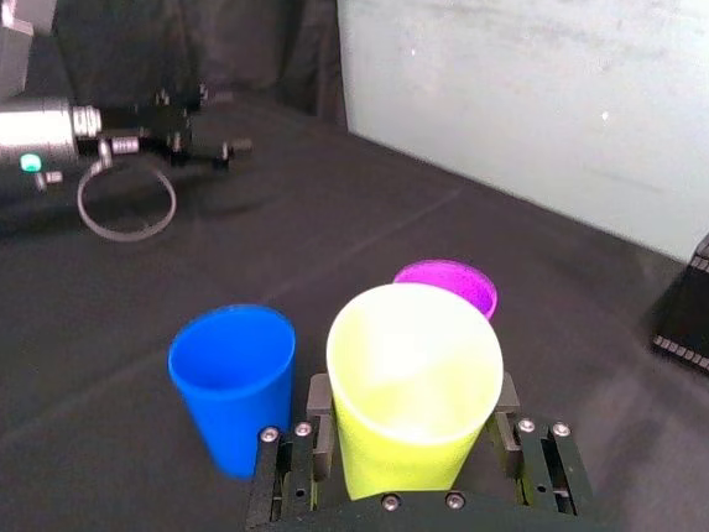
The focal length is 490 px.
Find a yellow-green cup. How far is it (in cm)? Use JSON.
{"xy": [412, 353], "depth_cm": 18.8}
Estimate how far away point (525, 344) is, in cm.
37.7
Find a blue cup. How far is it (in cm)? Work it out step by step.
Pixel: (233, 358)
Opposite edges: (223, 471), (234, 305)
Apparent span = √((234 − 223)² + (471 − 305)²) = 166 px
Physical span ≈ 9.5 cm
Distance from the camera = focal length × physical span / apparent span = 490 × 9.5 / 166 = 28.0 cm
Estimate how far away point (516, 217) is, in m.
0.548
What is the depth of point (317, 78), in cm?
105.6
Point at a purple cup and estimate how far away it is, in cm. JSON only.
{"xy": [455, 277], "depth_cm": 32.7}
